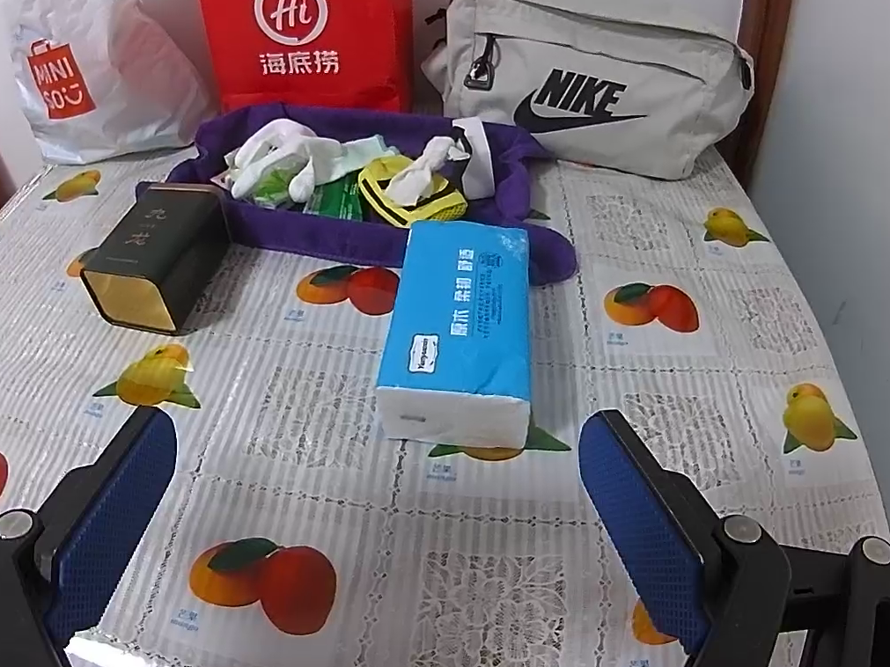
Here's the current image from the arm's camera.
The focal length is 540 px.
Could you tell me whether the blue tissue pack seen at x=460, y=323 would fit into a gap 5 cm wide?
nope
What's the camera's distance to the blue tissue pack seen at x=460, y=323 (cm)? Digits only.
32.2
